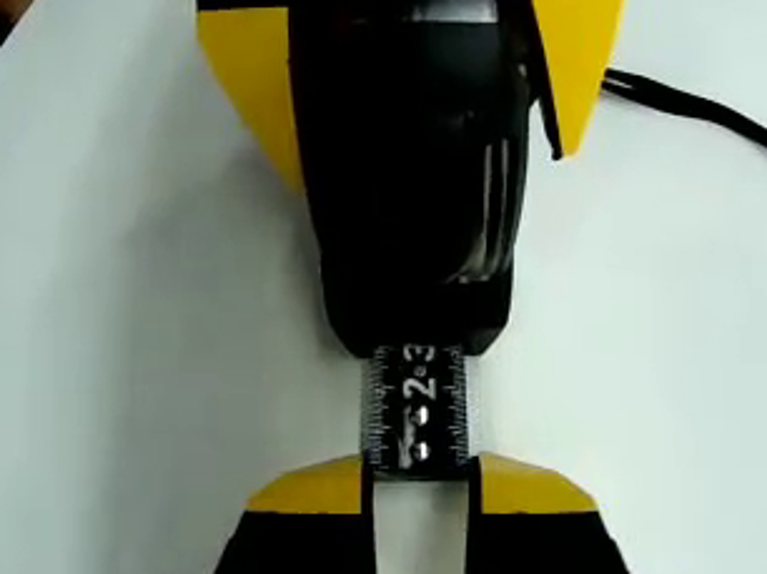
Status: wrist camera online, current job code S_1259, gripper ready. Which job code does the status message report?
The job code reported is S_1259.
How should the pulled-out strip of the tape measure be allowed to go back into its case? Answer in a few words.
slowly and under control
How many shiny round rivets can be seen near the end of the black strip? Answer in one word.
Two
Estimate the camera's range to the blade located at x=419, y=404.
About 0.119m
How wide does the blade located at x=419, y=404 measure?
About 0.024m
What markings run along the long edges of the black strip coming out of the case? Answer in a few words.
small pale tick marks
